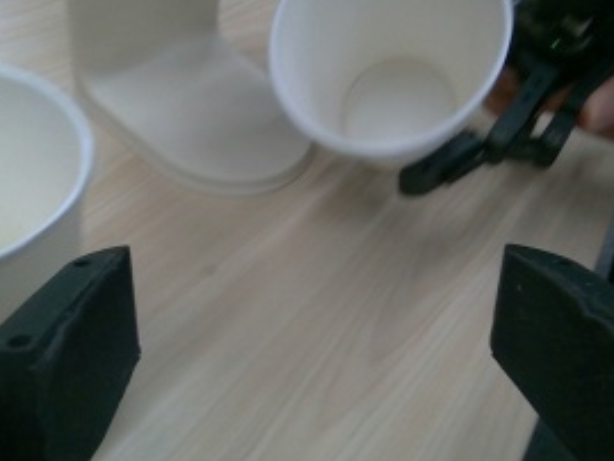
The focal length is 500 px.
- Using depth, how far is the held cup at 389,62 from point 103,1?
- About 14.3cm.
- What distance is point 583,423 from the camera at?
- About 7.5cm.
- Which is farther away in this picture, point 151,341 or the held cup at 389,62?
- The held cup at 389,62.
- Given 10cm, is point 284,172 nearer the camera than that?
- No.
